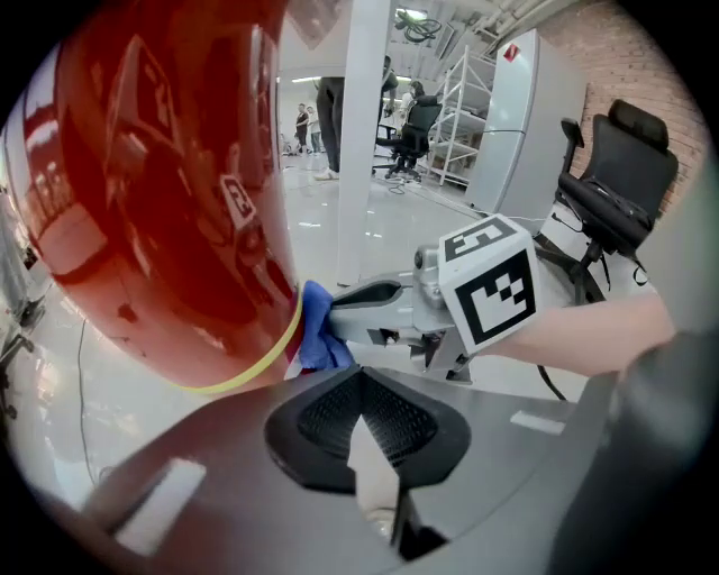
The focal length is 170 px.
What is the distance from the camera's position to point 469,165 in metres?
2.149

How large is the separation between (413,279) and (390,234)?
0.546 m

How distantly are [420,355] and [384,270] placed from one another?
34.5 cm

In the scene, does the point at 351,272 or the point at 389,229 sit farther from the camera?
the point at 389,229

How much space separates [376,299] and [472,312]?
113 millimetres

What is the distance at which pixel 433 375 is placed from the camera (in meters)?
0.162

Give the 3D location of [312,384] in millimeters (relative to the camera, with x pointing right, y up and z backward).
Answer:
(-23, -53, -80)

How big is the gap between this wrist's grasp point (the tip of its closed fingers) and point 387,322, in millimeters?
35

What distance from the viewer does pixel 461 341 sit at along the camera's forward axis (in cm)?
10.5

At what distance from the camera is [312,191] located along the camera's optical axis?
1.081 meters

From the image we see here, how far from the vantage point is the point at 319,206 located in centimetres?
86.0

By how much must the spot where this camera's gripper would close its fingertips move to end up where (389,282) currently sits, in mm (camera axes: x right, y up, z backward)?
(26, 56, -72)

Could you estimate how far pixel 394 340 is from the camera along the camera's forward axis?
146 millimetres

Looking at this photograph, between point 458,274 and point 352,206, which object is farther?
point 352,206

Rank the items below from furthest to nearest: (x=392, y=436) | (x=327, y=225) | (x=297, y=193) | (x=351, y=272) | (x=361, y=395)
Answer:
(x=297, y=193)
(x=327, y=225)
(x=351, y=272)
(x=361, y=395)
(x=392, y=436)

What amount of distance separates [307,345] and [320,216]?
0.718 meters

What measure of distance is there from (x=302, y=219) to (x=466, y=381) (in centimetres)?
77.3

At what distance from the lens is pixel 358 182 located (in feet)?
0.818

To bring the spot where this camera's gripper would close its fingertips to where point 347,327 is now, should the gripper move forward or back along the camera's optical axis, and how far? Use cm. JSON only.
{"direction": "forward", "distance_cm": 4.2}

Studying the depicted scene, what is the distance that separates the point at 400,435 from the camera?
71mm

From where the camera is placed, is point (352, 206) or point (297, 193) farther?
point (297, 193)

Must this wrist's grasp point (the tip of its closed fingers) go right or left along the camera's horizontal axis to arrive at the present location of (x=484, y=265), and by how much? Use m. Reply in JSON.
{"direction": "right", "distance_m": 0.061}

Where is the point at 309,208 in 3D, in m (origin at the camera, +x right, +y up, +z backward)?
(-0.252, 0.398, -0.825)

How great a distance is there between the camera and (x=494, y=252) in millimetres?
78

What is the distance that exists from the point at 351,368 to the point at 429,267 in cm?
10.4

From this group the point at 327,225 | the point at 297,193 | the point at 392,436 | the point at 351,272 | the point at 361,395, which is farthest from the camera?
the point at 297,193

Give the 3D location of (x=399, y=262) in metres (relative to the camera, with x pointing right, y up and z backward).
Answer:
(0.131, 0.070, -0.524)
